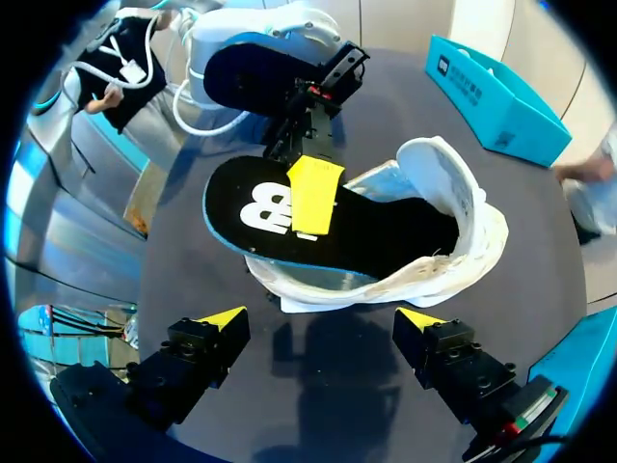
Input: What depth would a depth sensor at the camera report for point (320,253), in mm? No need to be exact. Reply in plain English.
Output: Estimated at 113 mm.
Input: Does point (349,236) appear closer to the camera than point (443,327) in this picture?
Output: no
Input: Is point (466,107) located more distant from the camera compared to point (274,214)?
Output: yes
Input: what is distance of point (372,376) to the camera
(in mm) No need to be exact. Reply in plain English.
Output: 178 mm from the camera.
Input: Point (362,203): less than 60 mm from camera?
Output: no
